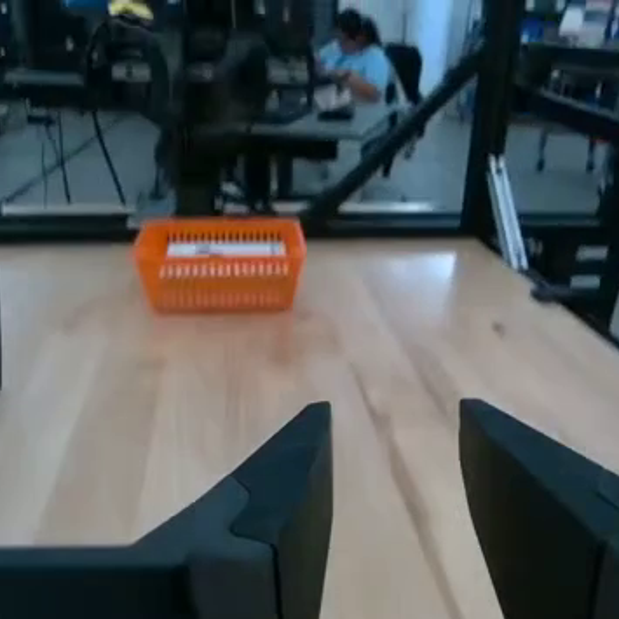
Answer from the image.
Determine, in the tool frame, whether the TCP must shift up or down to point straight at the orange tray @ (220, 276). down
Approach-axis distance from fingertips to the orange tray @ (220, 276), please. about 15.1 inches
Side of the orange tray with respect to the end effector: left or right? left
